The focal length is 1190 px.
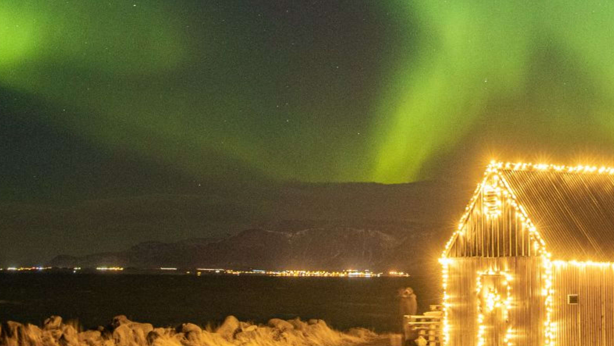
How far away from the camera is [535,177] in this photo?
30993mm

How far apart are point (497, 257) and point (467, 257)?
131 centimetres

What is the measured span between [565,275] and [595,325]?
1438 millimetres

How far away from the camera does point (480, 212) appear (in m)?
31.1

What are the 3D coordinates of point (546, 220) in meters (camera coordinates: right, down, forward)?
(5.97, 1.20, 29.54)

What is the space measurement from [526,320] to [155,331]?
14121 mm

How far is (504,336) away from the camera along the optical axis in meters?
29.7

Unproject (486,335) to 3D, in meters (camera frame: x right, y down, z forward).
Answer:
(4.58, 4.12, 30.49)

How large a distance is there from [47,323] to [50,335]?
1.94 meters

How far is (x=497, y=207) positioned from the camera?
30387mm

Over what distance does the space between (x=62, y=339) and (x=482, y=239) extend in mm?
13399

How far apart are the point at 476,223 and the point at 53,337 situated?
44.2ft

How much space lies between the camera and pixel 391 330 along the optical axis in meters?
60.7

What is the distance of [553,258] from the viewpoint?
94.2ft

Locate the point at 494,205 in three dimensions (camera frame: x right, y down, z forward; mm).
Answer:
(4816, 836, 30514)

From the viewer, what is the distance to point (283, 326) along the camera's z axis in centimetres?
4318

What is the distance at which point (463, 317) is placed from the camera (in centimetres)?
3135

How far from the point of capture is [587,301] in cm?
2910
